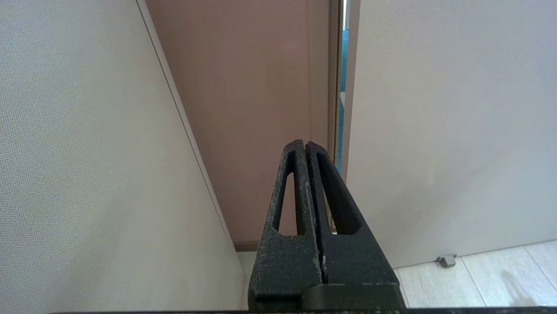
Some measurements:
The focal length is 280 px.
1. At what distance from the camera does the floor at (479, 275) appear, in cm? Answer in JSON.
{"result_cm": 81.1}
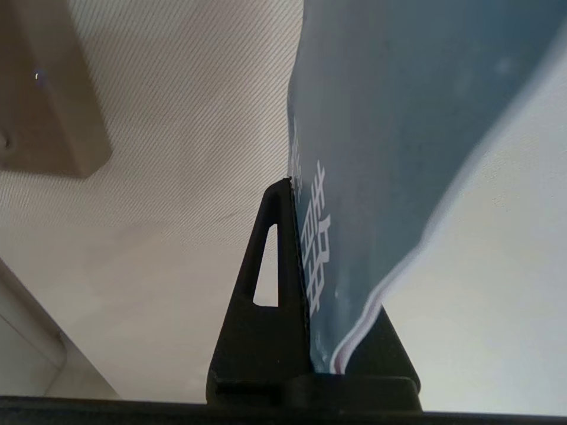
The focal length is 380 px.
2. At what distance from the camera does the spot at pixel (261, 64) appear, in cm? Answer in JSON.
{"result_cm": 14.0}
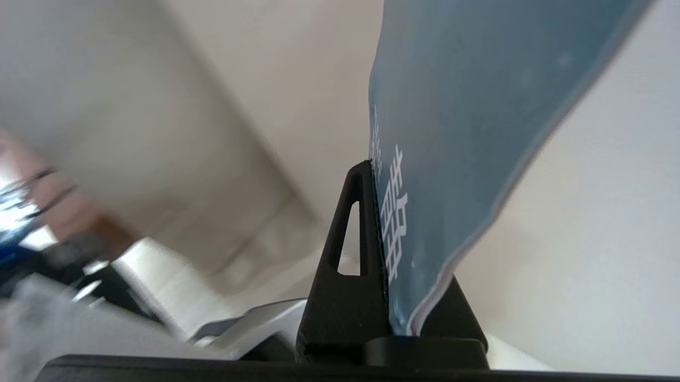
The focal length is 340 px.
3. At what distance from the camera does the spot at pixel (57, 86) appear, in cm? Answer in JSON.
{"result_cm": 58.2}
